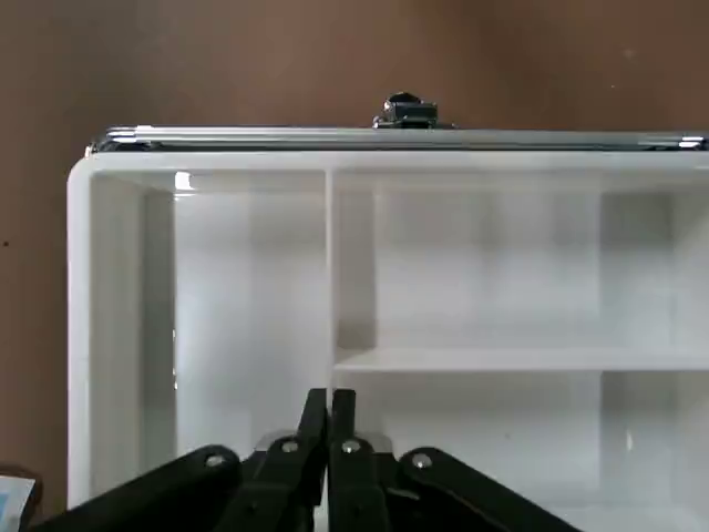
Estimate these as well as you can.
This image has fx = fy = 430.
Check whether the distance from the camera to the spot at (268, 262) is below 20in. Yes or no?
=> yes
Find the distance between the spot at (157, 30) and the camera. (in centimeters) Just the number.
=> 28.1
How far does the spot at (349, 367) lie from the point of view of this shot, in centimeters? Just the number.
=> 17.1
